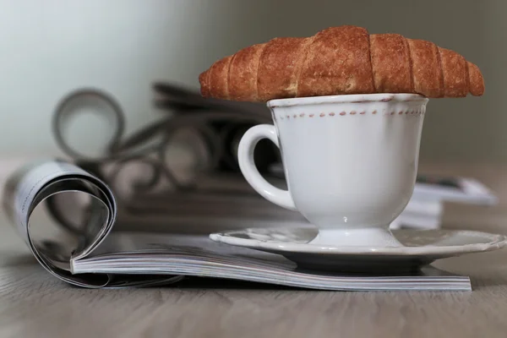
the cup handle depth estimate ... 55.7 centimeters
distance camera to the white ceramic cup ... 50.8 centimeters
straight-line distance the cup foot base at 357,237 to the white ceramic cup at 343,161 ... 4.4 centimeters
Euclidean the croissant at 340,68–the cup handle at 253,169 ... 9.4 centimeters
the cup foot base observed depth ... 52.1 centimeters
